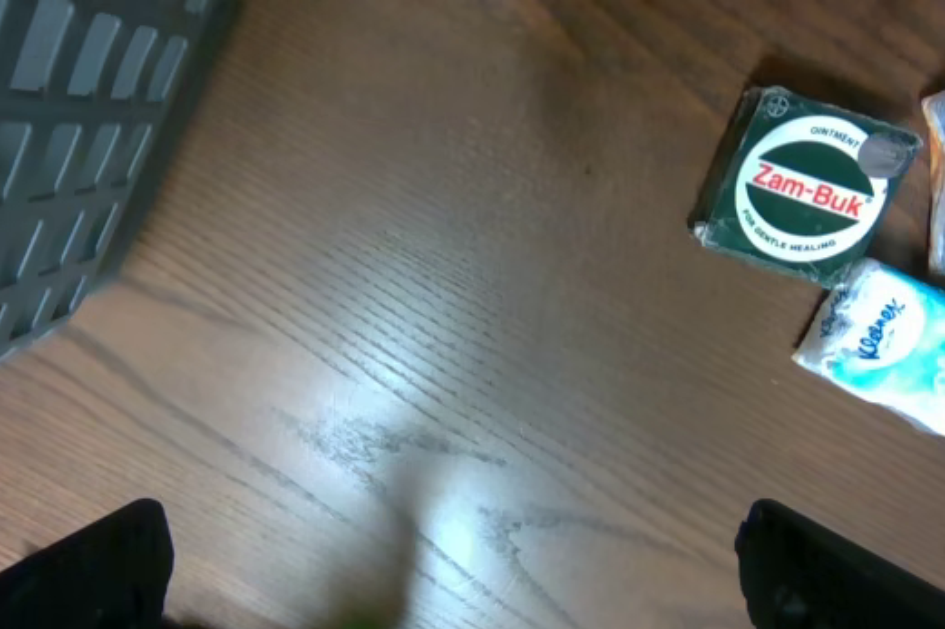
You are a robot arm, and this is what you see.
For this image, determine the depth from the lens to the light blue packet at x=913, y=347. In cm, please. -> 23.3 cm
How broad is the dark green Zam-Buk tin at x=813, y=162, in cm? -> 6.5 cm
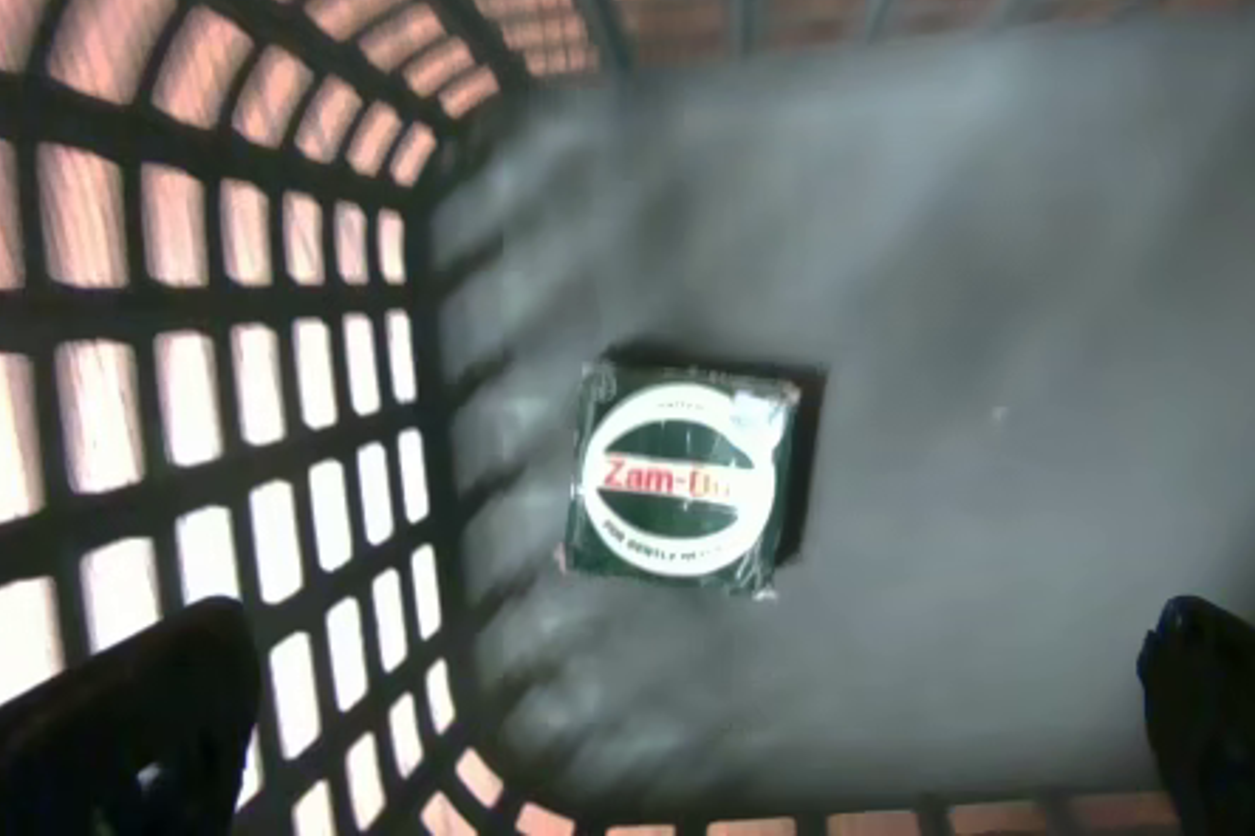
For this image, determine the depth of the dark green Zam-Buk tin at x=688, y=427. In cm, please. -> 26.9 cm
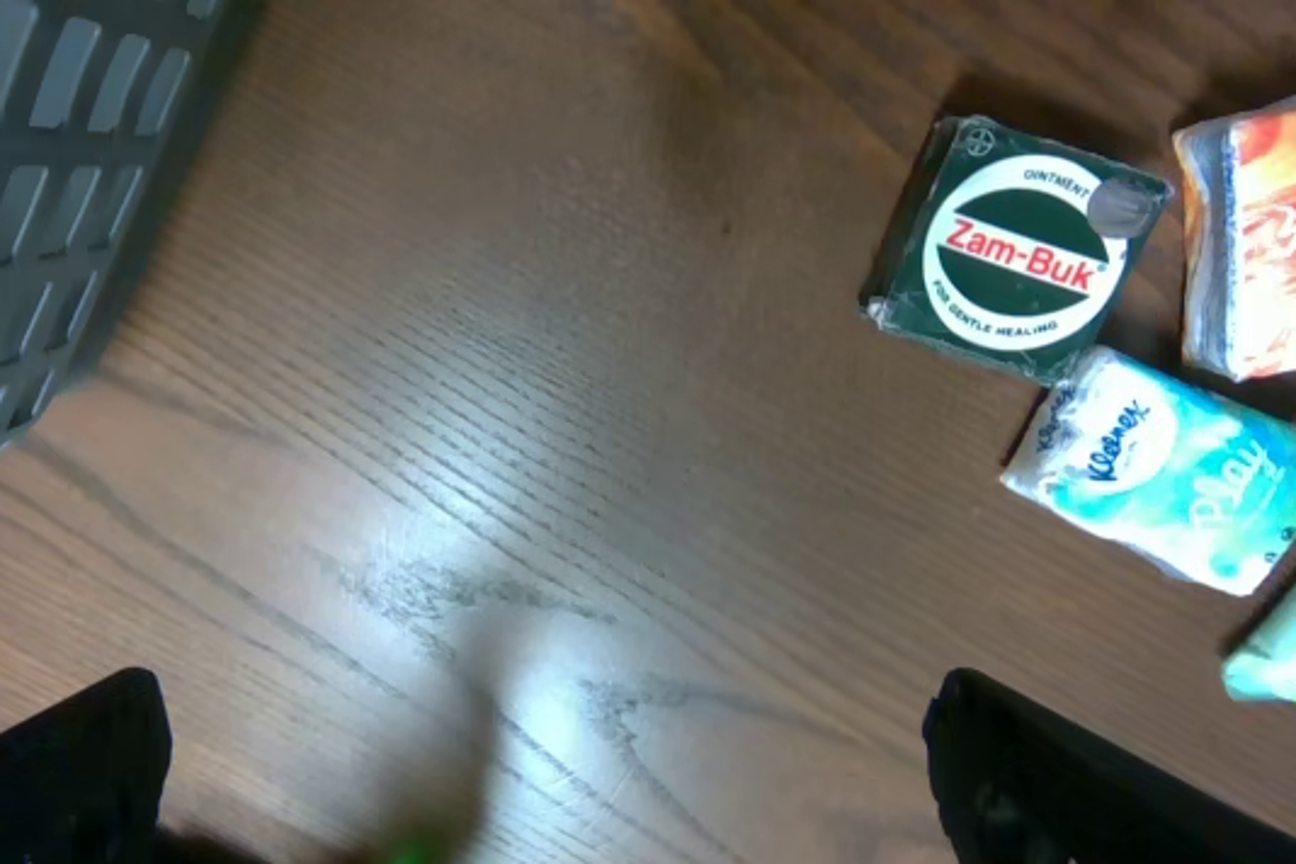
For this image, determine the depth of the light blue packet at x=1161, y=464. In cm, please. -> 23.3 cm
